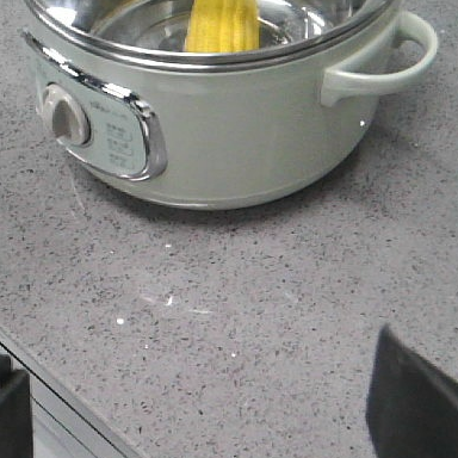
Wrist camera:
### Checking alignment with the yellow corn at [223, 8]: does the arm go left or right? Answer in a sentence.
Relative to my fingers, the yellow corn at [223, 8] is on my right.

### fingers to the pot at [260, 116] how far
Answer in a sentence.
From the end effector fingertips to the pot at [260, 116] it is 9.0 in.

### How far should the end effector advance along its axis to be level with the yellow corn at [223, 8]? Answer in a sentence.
The along-axis distance from the fingertips to the yellow corn at [223, 8] works out to 12.8 in.

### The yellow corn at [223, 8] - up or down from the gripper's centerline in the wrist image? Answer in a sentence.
To aim directly at the yellow corn at [223, 8], the end effector must shift, in its own camera frame, up.

